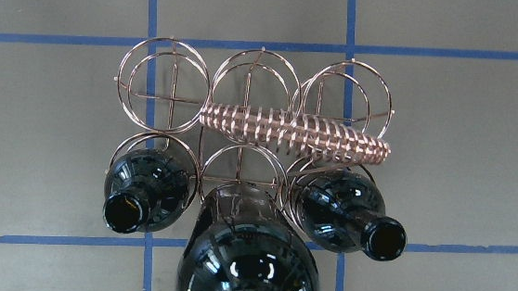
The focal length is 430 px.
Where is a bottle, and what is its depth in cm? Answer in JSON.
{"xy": [149, 174], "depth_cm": 33.7}
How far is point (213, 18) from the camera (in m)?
0.505
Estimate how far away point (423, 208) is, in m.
0.529
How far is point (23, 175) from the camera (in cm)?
51.3
